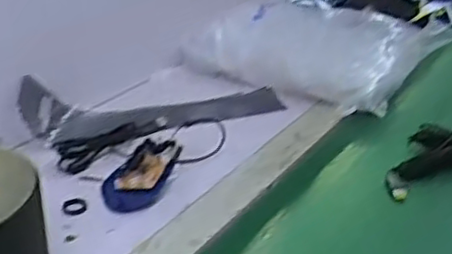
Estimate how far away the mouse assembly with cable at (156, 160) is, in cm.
77.7
